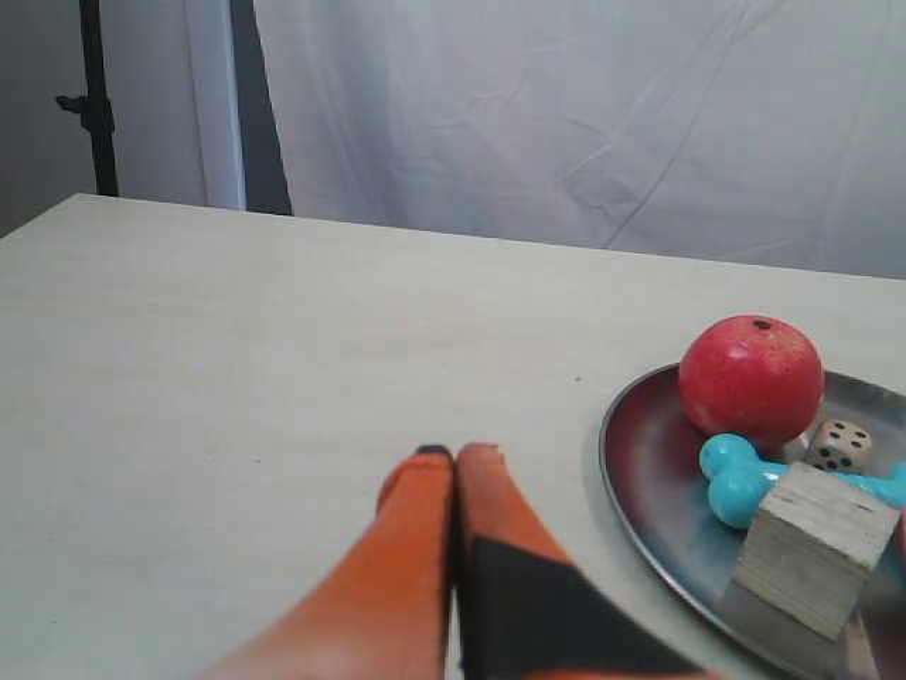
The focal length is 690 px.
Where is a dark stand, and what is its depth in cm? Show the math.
Pixel: (98, 99)
Endpoints: (59, 103), (106, 97)
Size in the image = √((106 - 59)² + (103 - 97)²) = 47 px
Actual size ≈ 4.8 cm
Depth = focal length × actual size / size in the image = 690 × 4.8 / 47 = 70.5 cm
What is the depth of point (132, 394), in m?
0.445
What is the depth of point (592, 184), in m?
0.821
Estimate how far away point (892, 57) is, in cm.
71.1
